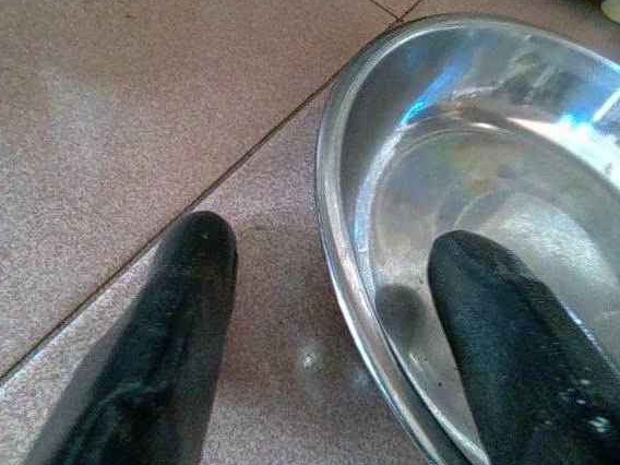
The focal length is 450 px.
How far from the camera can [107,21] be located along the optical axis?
15.1cm

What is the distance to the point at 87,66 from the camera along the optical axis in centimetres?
14.0

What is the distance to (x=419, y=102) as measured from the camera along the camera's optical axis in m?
0.155

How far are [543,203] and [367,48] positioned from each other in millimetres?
89

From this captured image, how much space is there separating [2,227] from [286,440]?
0.284 ft

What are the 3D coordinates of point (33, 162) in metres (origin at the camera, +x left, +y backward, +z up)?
(0.075, -0.119, 0.019)

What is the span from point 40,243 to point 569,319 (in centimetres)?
11.5

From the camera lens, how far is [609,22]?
0.836 feet

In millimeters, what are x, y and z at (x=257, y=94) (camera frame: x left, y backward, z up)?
(18, -153, 48)

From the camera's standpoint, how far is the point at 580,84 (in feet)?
0.539

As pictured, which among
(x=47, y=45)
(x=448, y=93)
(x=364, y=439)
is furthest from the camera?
(x=448, y=93)

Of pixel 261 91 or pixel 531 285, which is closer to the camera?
pixel 531 285

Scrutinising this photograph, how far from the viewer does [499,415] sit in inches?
2.81

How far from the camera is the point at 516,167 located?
0.166 meters

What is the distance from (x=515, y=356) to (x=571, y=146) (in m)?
0.137

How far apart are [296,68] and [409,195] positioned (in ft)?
0.217

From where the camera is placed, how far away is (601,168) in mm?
170

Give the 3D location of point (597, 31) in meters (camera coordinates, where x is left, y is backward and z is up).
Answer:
(-0.163, -0.248, 0.114)

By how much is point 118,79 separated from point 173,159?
3.5 centimetres

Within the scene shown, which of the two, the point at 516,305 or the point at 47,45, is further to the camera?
the point at 47,45

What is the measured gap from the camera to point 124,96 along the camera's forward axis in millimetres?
138

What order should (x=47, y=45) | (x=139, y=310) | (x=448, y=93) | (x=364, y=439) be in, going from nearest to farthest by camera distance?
(x=139, y=310)
(x=364, y=439)
(x=47, y=45)
(x=448, y=93)
